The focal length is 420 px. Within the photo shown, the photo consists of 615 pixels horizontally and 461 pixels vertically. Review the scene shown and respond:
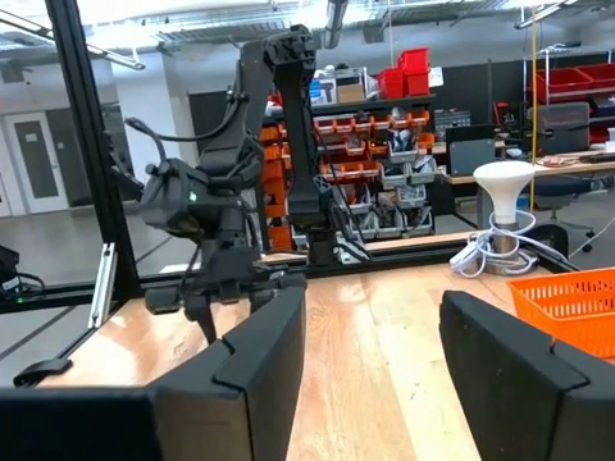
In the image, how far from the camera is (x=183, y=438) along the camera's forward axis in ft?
0.13

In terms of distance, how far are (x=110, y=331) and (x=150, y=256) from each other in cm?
322.2

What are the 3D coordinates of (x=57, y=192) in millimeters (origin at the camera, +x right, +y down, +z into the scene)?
(-3088, -468, 5223)

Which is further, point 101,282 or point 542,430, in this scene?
point 101,282

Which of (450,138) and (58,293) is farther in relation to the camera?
(450,138)

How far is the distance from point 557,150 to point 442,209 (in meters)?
1.14

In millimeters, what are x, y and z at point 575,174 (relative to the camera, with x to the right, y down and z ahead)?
(1435, -298, 2104)

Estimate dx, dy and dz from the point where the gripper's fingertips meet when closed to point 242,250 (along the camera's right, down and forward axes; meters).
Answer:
(-0.087, 0.003, 0.351)

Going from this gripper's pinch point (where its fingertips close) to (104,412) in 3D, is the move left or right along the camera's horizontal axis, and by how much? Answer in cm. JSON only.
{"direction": "left", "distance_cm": 3.4}

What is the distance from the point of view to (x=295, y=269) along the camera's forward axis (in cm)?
74.1

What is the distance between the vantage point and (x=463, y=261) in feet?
2.14

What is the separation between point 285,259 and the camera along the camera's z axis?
0.80 meters

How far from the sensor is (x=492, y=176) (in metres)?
0.62

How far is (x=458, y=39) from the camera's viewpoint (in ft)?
15.56

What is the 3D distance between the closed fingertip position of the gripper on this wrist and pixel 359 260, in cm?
63.5

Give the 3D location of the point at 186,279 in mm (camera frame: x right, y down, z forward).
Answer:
(-137, 56, 477)

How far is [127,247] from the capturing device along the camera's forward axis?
735 millimetres

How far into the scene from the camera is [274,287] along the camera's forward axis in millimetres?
498

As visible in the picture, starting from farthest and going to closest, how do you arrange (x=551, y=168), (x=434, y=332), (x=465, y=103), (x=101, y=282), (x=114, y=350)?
1. (x=465, y=103)
2. (x=551, y=168)
3. (x=101, y=282)
4. (x=114, y=350)
5. (x=434, y=332)

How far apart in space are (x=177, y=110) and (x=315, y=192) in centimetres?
501.7

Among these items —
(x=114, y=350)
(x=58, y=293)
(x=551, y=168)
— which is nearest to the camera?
(x=114, y=350)

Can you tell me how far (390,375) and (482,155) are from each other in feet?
6.59

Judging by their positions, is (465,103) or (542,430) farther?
(465,103)

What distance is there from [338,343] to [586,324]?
26.5 centimetres

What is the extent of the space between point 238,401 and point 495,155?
7.998 ft

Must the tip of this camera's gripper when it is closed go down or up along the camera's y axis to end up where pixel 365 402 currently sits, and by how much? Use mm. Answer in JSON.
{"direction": "down", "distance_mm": 146}

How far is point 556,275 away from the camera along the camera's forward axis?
47.5 cm
